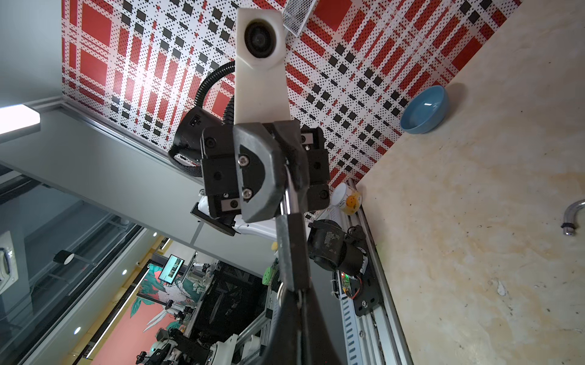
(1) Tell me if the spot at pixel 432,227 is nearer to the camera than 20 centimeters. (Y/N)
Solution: N
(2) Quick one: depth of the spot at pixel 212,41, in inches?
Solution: 21.9
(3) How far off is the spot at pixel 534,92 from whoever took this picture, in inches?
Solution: 13.1
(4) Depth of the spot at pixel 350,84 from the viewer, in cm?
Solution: 59.3
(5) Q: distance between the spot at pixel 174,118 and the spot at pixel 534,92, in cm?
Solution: 85.5
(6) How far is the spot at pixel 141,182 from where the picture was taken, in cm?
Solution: 79.6
